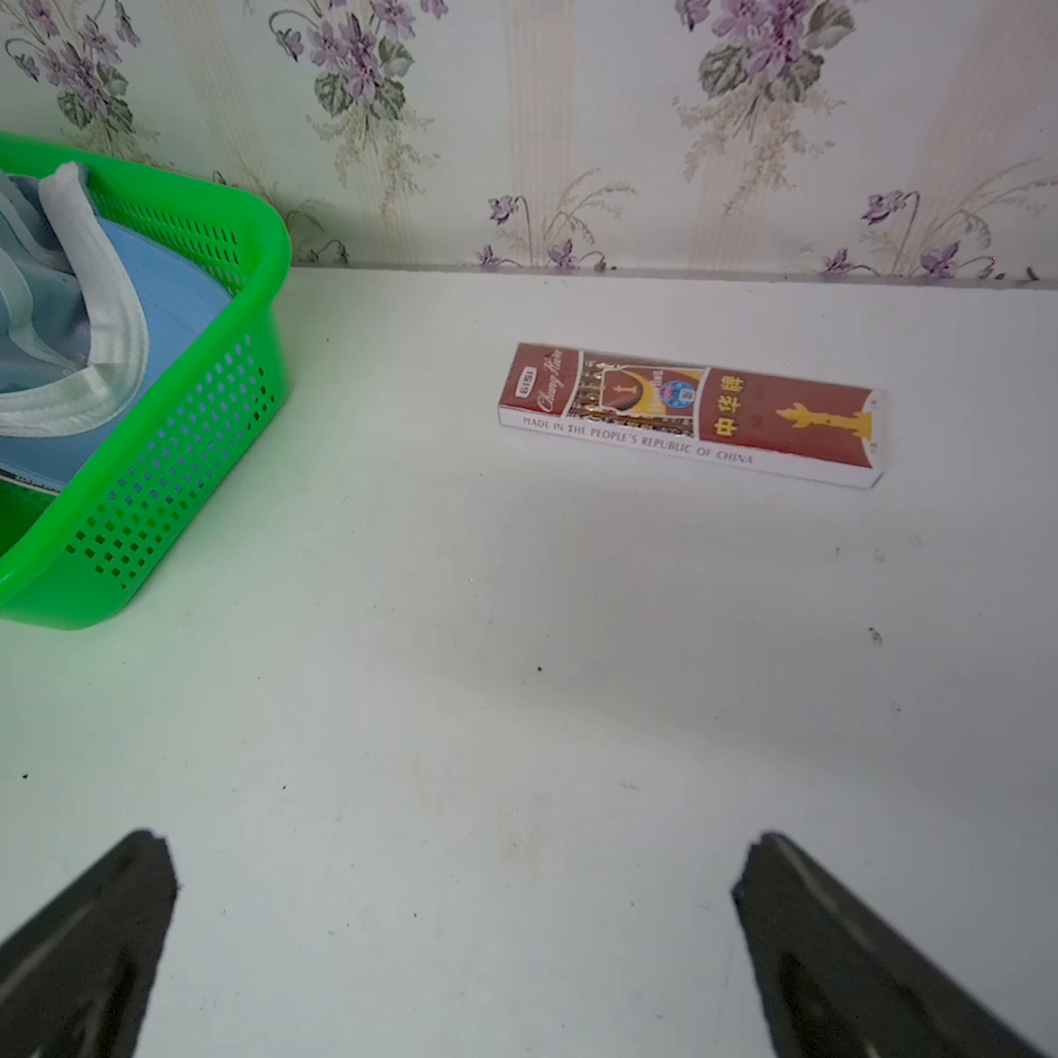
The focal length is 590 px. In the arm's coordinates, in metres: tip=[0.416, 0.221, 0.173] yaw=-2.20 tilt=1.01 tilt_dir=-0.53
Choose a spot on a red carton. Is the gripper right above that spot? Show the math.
Red carton: at (689, 412)
Going straight down, the gripper lands at: (513, 891)
Error right in the picture ≈ 0.105 m
Error up in the picture ≈ 0.206 m
Picture right, in the arm's axes = (cos(yaw), sin(yaw)) = (cos(-2.20), sin(-2.20)) = (-0.589, -0.808)
Picture up, in the arm's axes = (-sin(yaw), cos(yaw)) = (0.808, -0.589)
Move = error right * picture right + error up * picture up = 0.105 * (-0.589, -0.808) + 0.206 * (0.808, -0.589) = (0.105, -0.206) m
New position = tip + move = (0.416, 0.221) + (0.105, -0.206) = (0.521, 0.015) m
Length of the move = sqrt(0.105^2 + (-0.206)^2) = 0.231 m
Lined up (within 0.02 m)? 0.231 >= 0.02, so no
